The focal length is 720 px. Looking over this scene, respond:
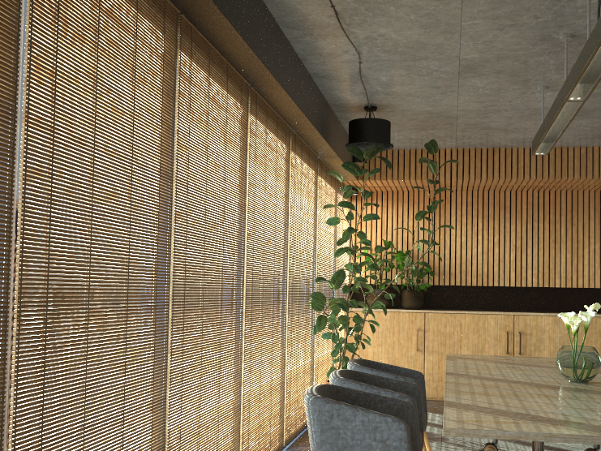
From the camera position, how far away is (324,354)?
29.2 ft

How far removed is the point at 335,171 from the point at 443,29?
3232 millimetres

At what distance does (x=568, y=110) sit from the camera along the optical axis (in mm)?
5298

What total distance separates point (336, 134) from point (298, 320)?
220 centimetres

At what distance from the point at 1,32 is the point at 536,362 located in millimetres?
5182

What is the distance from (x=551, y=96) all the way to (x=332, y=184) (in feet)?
10.4

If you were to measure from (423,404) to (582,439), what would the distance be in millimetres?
3242

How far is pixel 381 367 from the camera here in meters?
6.26

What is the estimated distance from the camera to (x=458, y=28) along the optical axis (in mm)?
5407

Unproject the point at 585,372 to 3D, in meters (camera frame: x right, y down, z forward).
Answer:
(1.91, 0.98, 4.72)

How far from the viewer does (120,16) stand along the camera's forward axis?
3.41 m

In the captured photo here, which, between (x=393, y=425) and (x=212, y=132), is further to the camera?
(x=212, y=132)

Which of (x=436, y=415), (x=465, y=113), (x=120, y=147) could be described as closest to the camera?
(x=120, y=147)

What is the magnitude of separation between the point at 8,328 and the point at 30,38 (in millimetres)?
1056

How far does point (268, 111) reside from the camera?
611 centimetres

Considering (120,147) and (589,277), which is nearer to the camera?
(120,147)

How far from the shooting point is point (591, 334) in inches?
382

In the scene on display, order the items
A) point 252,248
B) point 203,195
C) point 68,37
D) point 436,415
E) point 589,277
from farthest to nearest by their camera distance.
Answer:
point 589,277 → point 436,415 → point 252,248 → point 203,195 → point 68,37

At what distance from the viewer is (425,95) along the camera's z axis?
23.7 ft

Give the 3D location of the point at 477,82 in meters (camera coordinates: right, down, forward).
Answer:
(1.65, -1.34, 6.73)

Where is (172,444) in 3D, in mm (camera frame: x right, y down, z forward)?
(-718, 1230, 4009)

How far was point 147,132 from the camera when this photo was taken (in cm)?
371
